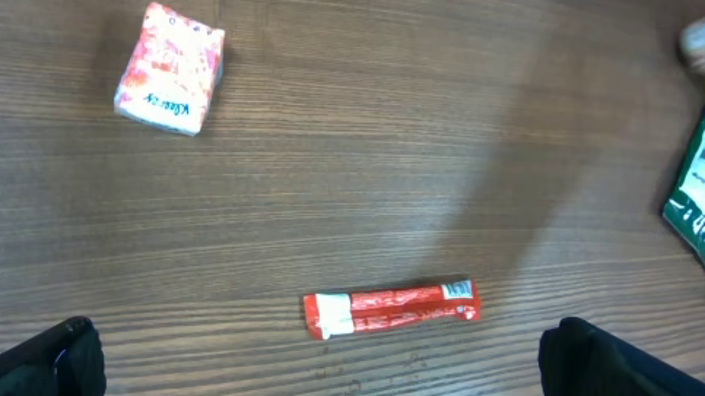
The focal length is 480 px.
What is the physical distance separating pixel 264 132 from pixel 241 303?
0.124 m

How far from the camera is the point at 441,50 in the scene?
0.425 m

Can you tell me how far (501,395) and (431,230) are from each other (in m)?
0.158

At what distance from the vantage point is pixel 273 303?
342 millimetres

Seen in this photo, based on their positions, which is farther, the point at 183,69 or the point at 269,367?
the point at 269,367

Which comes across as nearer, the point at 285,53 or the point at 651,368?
the point at 651,368

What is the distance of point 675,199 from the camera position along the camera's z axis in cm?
52.8

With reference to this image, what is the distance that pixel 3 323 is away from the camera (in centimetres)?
27.0

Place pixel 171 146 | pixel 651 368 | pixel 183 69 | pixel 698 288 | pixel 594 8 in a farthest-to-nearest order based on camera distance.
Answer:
pixel 698 288
pixel 594 8
pixel 171 146
pixel 183 69
pixel 651 368

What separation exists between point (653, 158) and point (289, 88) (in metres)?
0.427

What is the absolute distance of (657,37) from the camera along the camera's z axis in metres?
0.565

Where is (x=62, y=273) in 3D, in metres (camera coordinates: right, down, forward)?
(-0.180, 0.047, 0.285)

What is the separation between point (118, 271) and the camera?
0.299 metres

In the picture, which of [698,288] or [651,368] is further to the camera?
[698,288]

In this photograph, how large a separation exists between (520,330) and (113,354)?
1.097 feet

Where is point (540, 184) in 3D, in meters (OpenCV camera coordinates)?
(0.180, -0.013, 0.463)

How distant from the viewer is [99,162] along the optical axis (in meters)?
0.298

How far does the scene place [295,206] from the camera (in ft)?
1.162

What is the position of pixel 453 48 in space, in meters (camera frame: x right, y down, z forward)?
(0.091, -0.136, 0.431)

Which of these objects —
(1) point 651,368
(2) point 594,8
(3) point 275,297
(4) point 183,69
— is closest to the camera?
(1) point 651,368

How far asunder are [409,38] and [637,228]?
32.5 centimetres

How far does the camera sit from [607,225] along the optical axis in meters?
0.500

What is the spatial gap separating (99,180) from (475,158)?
1.002 feet
